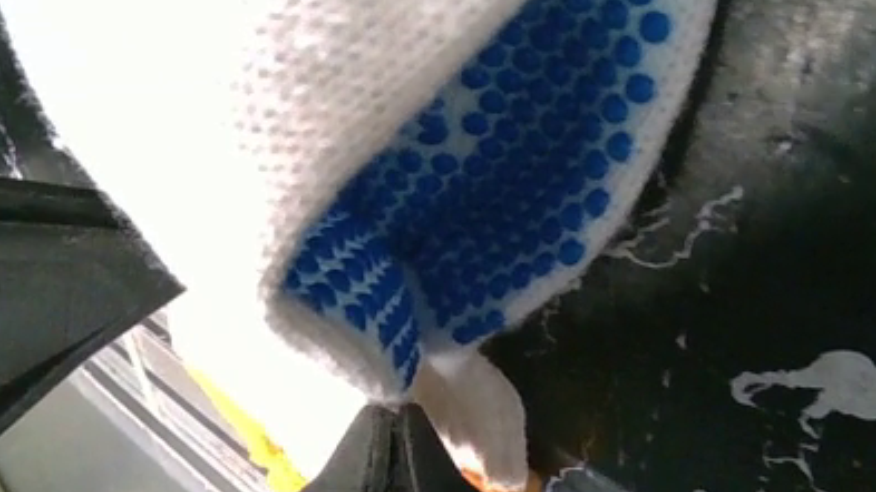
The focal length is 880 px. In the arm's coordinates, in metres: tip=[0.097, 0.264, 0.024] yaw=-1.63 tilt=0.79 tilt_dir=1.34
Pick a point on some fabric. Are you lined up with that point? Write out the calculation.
Fabric: at (302, 25)
Going straight down, the gripper lands at: (449, 381)
Gap right in the picture ≈ 0.005 m (measured parallel to the ground, though from here the point appears left of the landing spot)
Gap up in the picture ≈ 0.078 m
Picture right, in the arm's axes = (cos(yaw), sin(yaw)) = (cos(-1.63), sin(-1.63)) = (-0.059, -0.998)
Picture up, in the arm's axes = (-sin(yaw), cos(yaw)) = (0.998, -0.059)
Move = gap right × picture right + gap up × picture up = 0.005 × (-0.059, -0.998) + 0.078 × (0.998, -0.059) = (0.078, -0.010) m
Goal = tip + move = (0.097, 0.264) + (0.078, -0.010) = (0.175, 0.254) m
Distance to move = √(0.078² + (-0.010)²) = 0.079 m
Lined up (within 0.02 m)? 0.079 ≥ 0.02, so no
